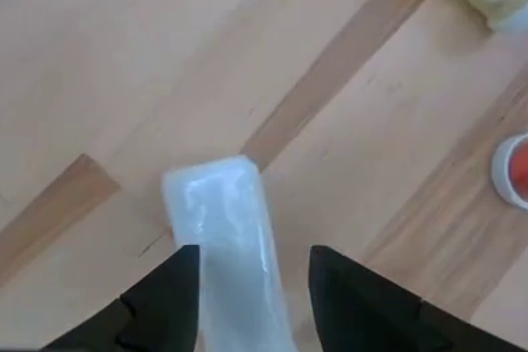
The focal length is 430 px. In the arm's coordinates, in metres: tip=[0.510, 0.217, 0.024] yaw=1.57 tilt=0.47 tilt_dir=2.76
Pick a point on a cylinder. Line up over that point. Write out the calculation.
Cylinder: at (234, 296)
Spot straight below the gripper: (234, 254)
Error right in the image ≈ 0.000 m
Error up in the image ≈ -0.013 m
Image right, in the arm's axes = (cos(yaw), sin(yaw)) = (cos(1.57), sin(1.57)) = (0.001, 1.000)
Image up, in the arm's axes = (-sin(yaw), cos(yaw)) = (-1.000, 0.001)
Move = error right × image right + error up × image up = 0.000 × (0.001, 1.000) + (-0.013) × (-1.000, 0.001) = (0.013, 0.000) m
Target = tip + move = (0.510, 0.217) + (0.013, 0.000) = (0.523, 0.217) m
Length of the move = √(0.013² + 0.000²) = 0.013 m
Lined up to begin with (within 0.02 m)? 0.013 < 0.02, so yes
